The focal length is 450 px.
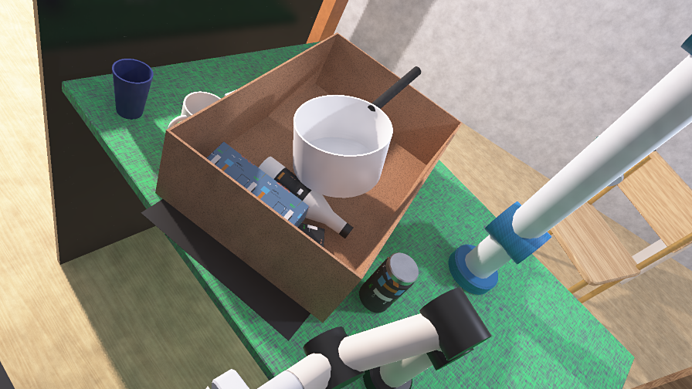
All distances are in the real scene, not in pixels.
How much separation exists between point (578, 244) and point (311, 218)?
1.586 m

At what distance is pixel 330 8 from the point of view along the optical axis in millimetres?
2610

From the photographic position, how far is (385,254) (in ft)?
3.251

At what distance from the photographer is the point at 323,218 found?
928mm

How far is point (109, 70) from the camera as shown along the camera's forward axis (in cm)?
106.3

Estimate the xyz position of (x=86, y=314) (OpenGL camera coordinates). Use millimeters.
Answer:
(-847, -391, -1464)

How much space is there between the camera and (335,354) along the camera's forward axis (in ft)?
1.992

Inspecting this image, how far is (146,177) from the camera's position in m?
0.865

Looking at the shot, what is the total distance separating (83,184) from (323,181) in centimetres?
82.5

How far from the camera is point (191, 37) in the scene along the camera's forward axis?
115.4 cm

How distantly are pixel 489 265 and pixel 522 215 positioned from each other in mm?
157

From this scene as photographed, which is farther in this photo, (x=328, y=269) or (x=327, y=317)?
(x=327, y=317)

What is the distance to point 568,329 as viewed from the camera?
1.080m

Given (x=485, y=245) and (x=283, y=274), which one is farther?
(x=485, y=245)

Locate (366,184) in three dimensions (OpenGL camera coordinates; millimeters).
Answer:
(42, 20, -915)

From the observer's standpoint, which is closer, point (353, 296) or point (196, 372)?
point (353, 296)

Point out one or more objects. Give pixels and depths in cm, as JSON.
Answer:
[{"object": "pot", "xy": [344, 136], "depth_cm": 104.3}, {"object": "bottle", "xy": [307, 195], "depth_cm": 92.2}, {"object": "jar", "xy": [388, 282], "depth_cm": 80.8}, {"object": "cup", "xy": [130, 91], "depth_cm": 87.1}]

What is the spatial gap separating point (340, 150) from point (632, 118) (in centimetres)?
55.8
